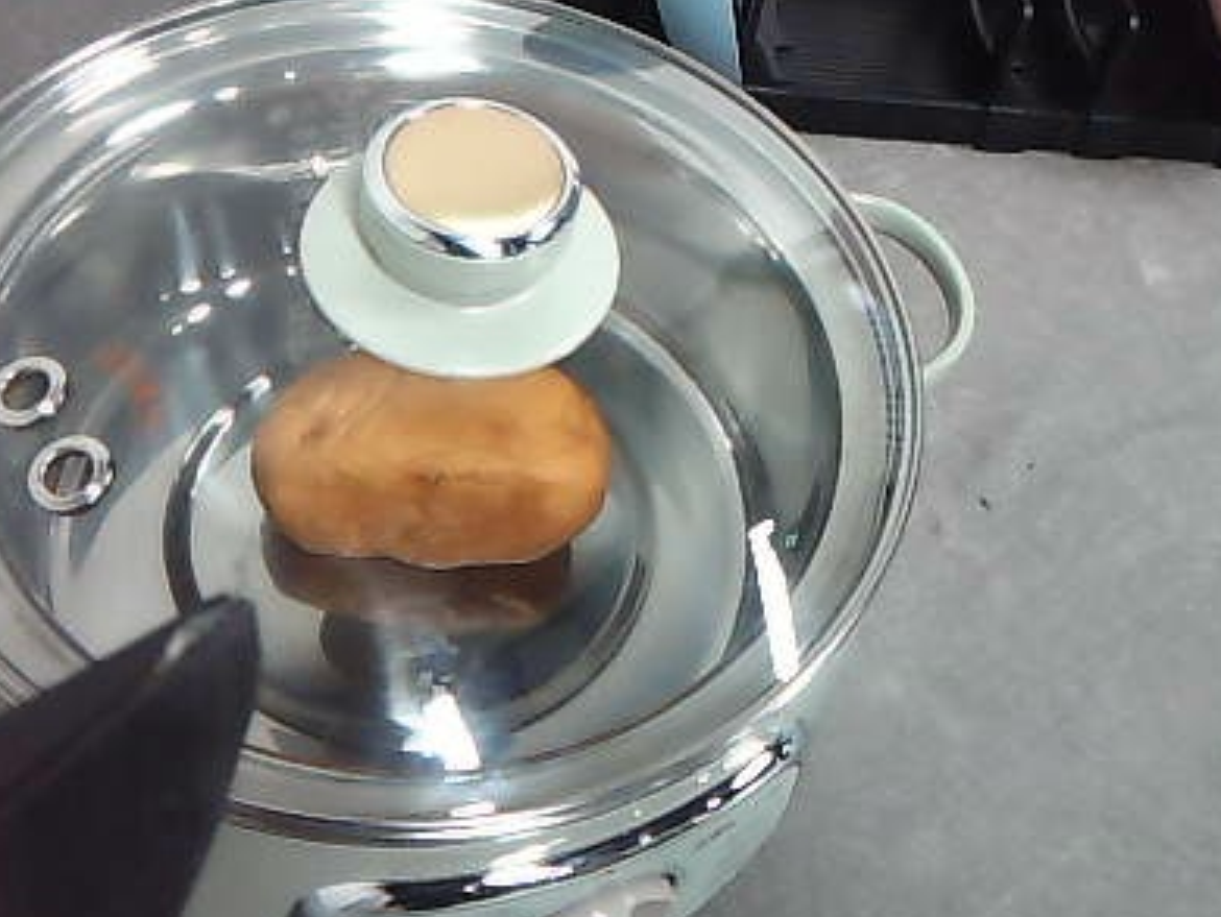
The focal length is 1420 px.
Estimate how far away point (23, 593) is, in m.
0.292
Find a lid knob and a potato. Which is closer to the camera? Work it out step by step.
Lid knob: pixel (458, 251), depth ≈ 29.8 cm
Potato: pixel (424, 471), depth ≈ 37.0 cm
Compare the depths: 29.8 < 37.0
Closer: lid knob
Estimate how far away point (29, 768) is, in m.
0.078
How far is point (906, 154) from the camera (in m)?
0.638
